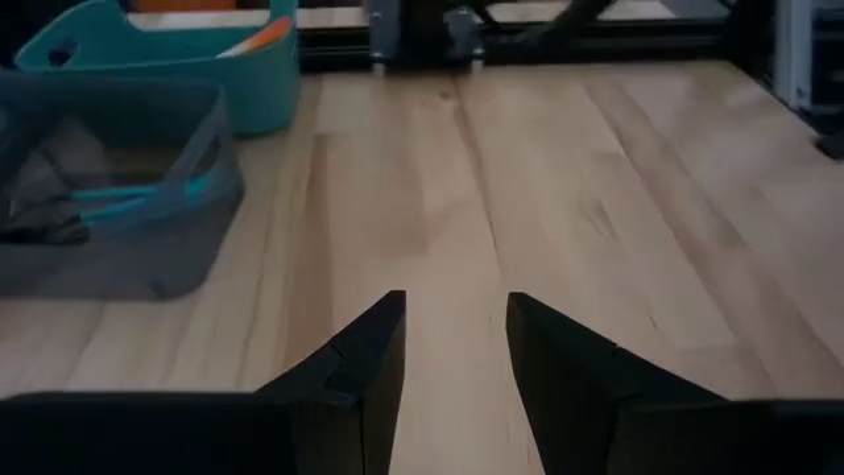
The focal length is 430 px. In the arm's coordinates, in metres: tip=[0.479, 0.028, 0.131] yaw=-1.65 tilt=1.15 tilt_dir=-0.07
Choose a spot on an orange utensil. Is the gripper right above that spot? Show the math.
Orange utensil: pixel (257, 36)
Going straight down, the gripper lands: below the picture
Offset right in the picture ≈ -0.172 m
Offset up in the picture ≈ 0.363 m
Picture right, in the arm's axes = (cos(yaw), sin(yaw)) = (cos(-1.65), sin(-1.65)) = (-0.079, -0.997)
Picture up, in the arm's axes = (-sin(yaw), cos(yaw)) = (0.997, -0.079)
Move = offset right · picture right + offset up · picture up = -0.172 · (-0.079, -0.997) + 0.363 · (0.997, -0.079) = (0.375, 0.143) m
Goal = tip + move = (0.479, 0.028) + (0.375, 0.143) = (0.854, 0.171) m
Length of the move = √(0.375² + 0.143²) = 0.401 m
Lined up (within 0.02 m)? 0.401 ≥ 0.02, so no
